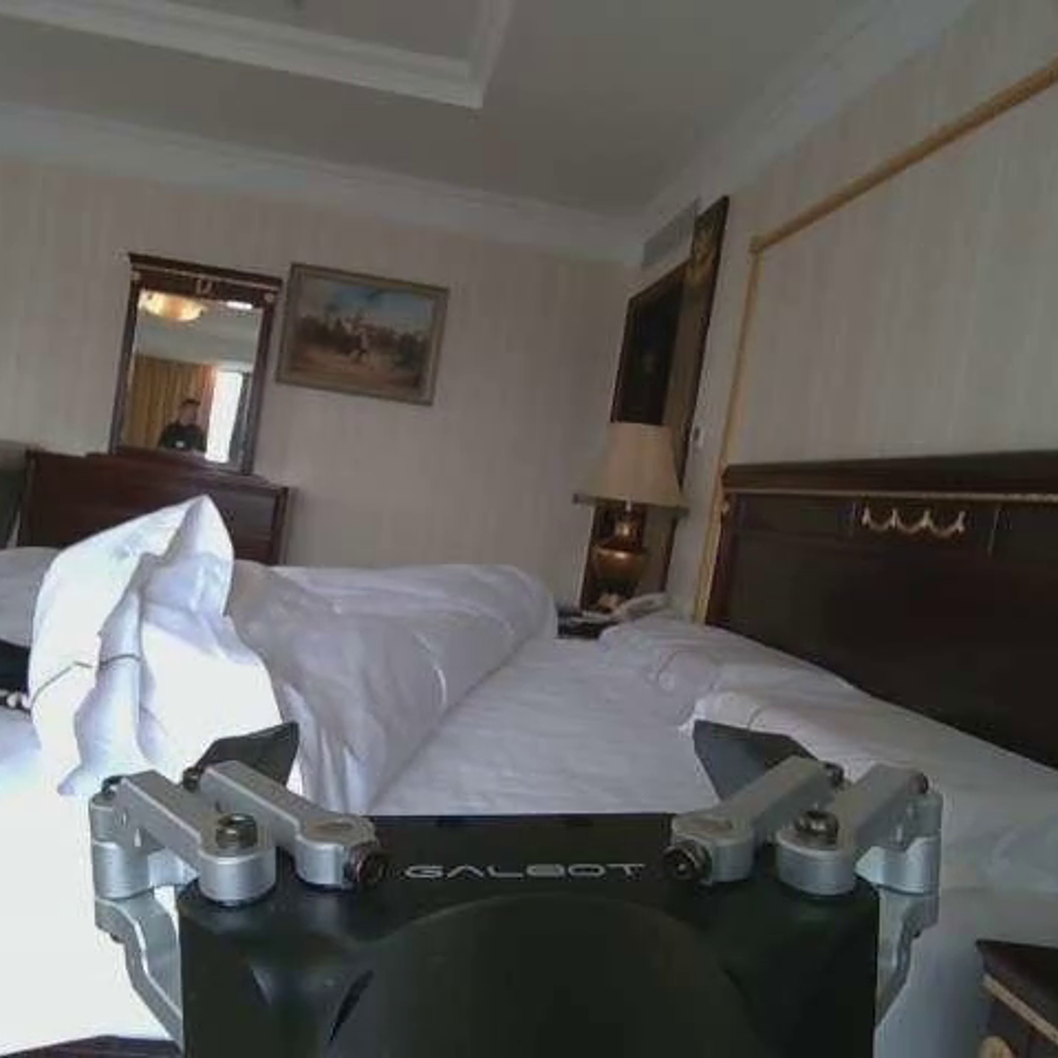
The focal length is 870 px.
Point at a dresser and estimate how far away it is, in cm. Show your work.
Location: (78, 494)
Endpoints: (25, 494), (287, 513)
Apparent size = √((287 − 25)² + (513 − 494)²) = 263 px
Real size ≈ 116.6 cm
Depth = focal length × real size / apparent size = 870 × 116.6 / 263 = 385.7 cm
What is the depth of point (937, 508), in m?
1.813
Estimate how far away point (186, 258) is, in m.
4.339
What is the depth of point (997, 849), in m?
1.081
